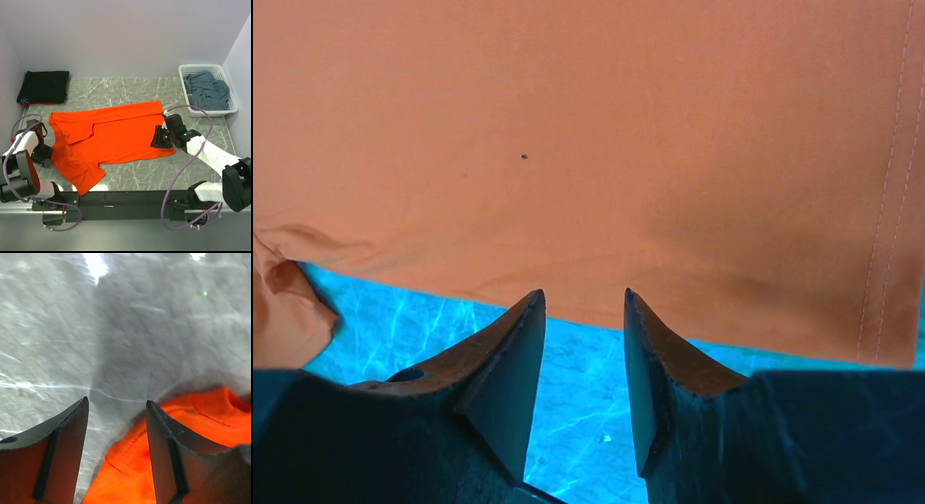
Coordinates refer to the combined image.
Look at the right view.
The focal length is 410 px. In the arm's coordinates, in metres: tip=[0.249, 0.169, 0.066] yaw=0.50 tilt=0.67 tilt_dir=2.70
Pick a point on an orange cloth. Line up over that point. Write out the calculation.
Orange cloth: at (589, 157)
Spot straight below the gripper: (637, 252)
Offset right in the image ≈ -0.024 m
Offset up in the image ≈ 0.043 m
Image right, in the arm's axes = (cos(yaw), sin(yaw)) = (cos(0.50), sin(0.50)) = (0.878, 0.479)
Image up, in the arm's axes = (-sin(yaw), cos(yaw)) = (-0.479, 0.878)
Move = offset right * image right + offset up * image up = -0.024 * (0.878, 0.479) + 0.043 * (-0.479, 0.878) = (-0.042, 0.026) m
Goal = tip + move = (0.249, 0.169) + (-0.042, 0.026) = (0.207, 0.195) m
Length of the move = sqrt((-0.042)^2 + 0.026^2) = 0.049 m
Lined up before moving (within 0.02 m)? 0.049 >= 0.02, so no
